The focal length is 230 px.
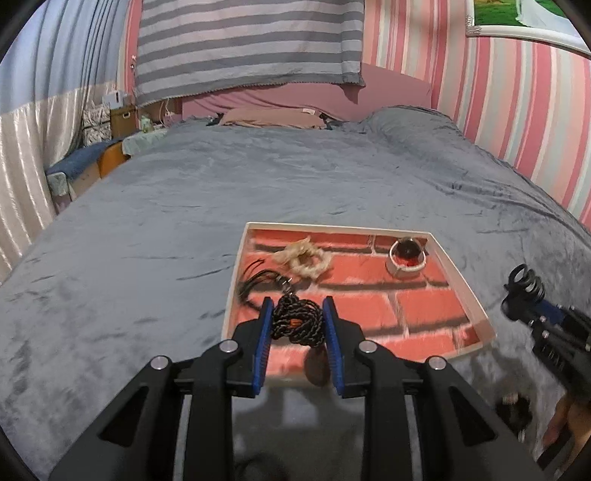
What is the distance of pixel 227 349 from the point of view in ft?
0.237

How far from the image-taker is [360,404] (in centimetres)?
17.8

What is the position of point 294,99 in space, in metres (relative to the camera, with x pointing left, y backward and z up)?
(0.011, -1.458, 1.009)

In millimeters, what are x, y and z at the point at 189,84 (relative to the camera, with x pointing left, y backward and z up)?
(773, -1283, 1130)

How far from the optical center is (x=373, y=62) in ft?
4.596

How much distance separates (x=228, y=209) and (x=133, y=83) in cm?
195.6

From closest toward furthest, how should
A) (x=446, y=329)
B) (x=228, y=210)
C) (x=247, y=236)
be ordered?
(x=446, y=329) < (x=247, y=236) < (x=228, y=210)

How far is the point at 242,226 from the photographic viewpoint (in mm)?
409

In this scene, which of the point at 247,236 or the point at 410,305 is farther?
the point at 247,236

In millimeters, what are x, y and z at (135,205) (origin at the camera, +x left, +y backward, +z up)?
(370, -443, 81)

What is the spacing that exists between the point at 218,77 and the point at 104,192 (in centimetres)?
129.3

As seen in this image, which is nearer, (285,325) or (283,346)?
(285,325)

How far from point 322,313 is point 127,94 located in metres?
2.270

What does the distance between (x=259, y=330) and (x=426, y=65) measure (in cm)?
233.1

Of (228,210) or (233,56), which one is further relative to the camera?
(233,56)

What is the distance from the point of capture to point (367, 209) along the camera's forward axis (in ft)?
1.641

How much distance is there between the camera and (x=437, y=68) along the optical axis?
1.297 metres

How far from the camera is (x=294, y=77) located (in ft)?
4.472

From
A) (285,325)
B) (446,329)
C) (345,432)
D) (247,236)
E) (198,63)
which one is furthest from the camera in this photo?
(198,63)

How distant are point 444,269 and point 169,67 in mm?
1966

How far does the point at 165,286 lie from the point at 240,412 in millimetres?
194

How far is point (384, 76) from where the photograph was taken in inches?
55.03

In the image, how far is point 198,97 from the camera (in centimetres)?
138.0
